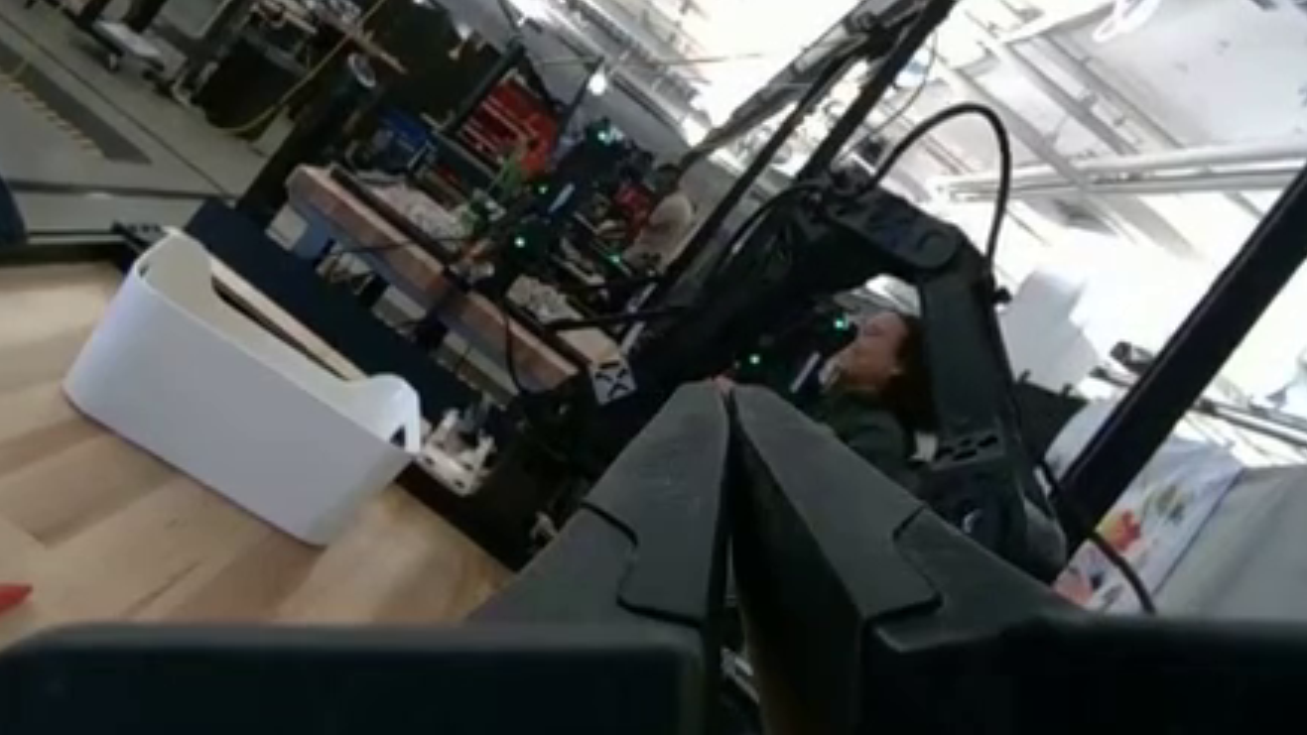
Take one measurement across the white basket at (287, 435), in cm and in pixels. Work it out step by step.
True size ≈ 17.8 cm
Opposite edges: (110, 307), (379, 488)
Size in the image = √((379 - 110)² + (488 - 307)²) = 324 px
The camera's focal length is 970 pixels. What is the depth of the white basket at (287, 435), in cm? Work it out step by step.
Distance = focal length · true size / size in the image = 970 · 17.8 / 324 = 53.3 cm
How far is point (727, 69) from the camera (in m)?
4.986
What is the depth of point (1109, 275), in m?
4.656
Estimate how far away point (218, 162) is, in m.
4.790
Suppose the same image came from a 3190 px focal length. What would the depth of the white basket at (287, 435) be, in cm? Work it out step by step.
Distance = focal length · true size / size in the image = 3190 · 17.8 / 324 = 175.3 cm
